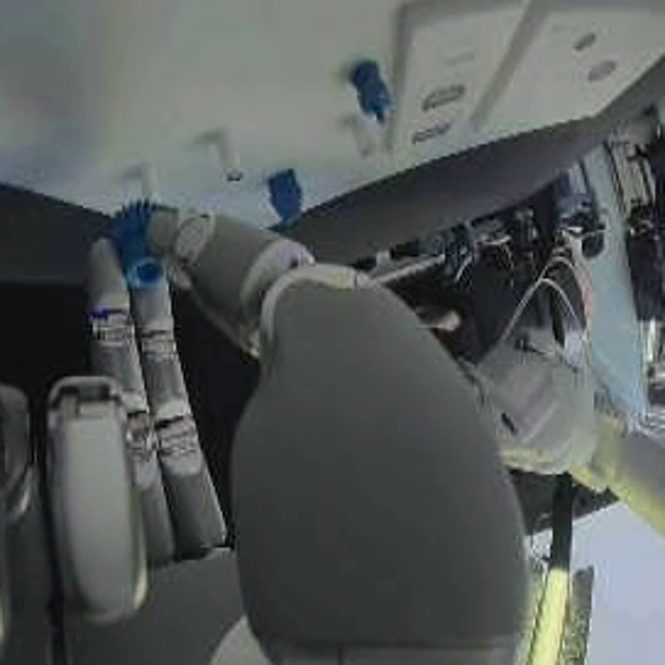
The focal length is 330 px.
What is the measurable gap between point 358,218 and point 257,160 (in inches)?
8.13

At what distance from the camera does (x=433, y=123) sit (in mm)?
189

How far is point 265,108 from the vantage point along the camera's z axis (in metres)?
0.14

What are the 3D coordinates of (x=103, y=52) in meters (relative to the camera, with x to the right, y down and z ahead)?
(-0.062, -0.071, 0.070)

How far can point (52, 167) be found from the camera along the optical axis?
0.10 m

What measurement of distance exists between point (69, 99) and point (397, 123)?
161 mm

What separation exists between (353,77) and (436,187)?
0.23m

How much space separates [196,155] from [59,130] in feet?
0.23

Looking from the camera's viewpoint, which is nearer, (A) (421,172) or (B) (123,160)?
(B) (123,160)

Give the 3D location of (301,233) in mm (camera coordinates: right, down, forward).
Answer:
(-29, -82, 336)

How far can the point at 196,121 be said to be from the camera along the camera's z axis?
4.82 inches

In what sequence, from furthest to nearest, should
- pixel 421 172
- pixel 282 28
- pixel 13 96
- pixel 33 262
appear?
pixel 421 172 → pixel 33 262 → pixel 282 28 → pixel 13 96

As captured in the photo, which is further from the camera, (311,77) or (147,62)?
(311,77)

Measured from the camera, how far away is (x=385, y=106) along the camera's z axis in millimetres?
139

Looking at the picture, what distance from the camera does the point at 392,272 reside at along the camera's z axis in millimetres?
1530

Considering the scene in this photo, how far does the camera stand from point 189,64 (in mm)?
93

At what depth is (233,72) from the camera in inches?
4.21

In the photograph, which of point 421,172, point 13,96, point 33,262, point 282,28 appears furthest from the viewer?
point 421,172

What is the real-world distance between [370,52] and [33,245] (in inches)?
8.22

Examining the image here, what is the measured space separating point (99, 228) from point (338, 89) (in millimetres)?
162

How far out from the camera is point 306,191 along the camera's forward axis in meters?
0.24

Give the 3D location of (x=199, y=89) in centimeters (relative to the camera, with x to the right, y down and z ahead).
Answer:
(-4.5, -7.6, 10.6)

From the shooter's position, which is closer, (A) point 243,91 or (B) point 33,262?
(A) point 243,91
